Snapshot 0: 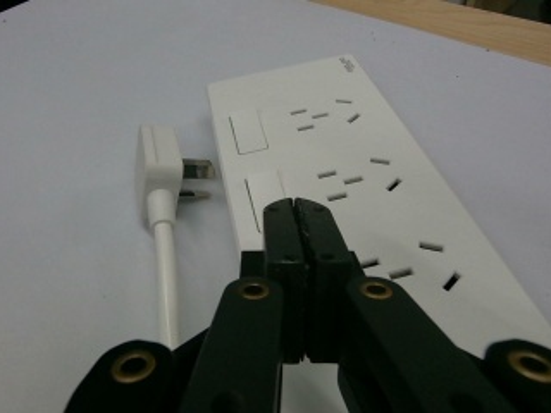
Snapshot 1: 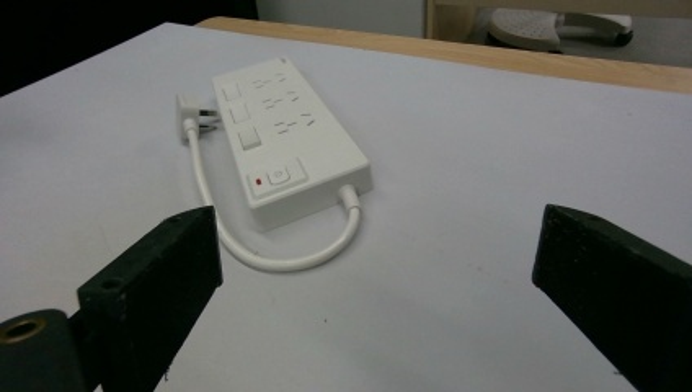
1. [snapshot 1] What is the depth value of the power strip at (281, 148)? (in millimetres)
Approximately 265 mm.
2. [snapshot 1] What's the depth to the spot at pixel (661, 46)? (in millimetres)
It's about 1520 mm away.
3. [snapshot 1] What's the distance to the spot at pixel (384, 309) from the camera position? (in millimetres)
The depth is 190 mm.
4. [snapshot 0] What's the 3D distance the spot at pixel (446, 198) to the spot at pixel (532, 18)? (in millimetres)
Around 1647 mm.
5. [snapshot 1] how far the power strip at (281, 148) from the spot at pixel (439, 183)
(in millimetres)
Roughly 119 mm in a straight line.
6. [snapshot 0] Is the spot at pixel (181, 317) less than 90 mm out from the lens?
no
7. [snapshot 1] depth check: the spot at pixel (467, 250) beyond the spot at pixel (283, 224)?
no
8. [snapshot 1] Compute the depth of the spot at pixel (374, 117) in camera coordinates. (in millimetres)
The spot at pixel (374, 117) sits about 323 mm away.
